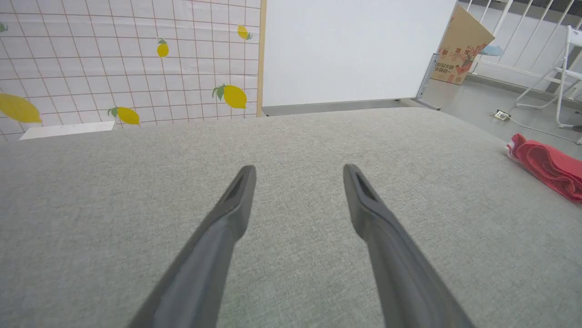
Camera-wise, the lemon-patterned wall at (114, 59) or the spot at (436, 38), which is closer? Answer in a sentence.
=> The nearer one is the lemon-patterned wall at (114, 59).
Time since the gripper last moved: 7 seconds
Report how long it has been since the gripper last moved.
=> 7 seconds
What depth would a depth sensor at the camera report for the spot at (208, 28)? Tell me briefly.
=> Around 65.2 cm.
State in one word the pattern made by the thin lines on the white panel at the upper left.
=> grid
Guess how far the cardboard box at (459, 46) is from the lens. Tell me briefly.
=> Estimated at 236.7 cm.
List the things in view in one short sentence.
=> There is a grey surface, two gripper fingers, a panel with lemons, a white board, a cardboard box, a red cloth and a white chair.
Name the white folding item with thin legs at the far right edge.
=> a folding chair
